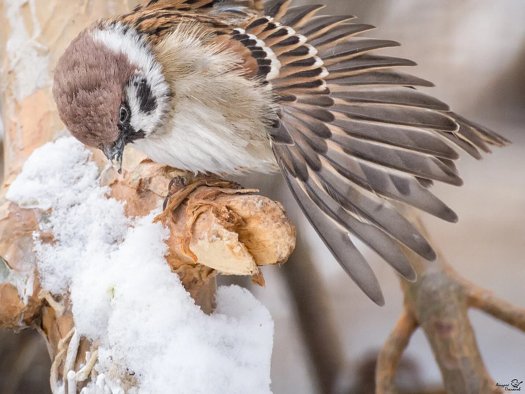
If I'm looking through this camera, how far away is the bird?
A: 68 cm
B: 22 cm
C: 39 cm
B
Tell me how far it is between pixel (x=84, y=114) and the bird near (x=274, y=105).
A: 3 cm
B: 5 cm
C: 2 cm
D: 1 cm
B
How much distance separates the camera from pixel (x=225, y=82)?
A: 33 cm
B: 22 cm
B
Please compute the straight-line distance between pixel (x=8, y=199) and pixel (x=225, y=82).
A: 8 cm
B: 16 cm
A
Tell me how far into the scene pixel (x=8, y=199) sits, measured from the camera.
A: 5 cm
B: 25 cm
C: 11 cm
B
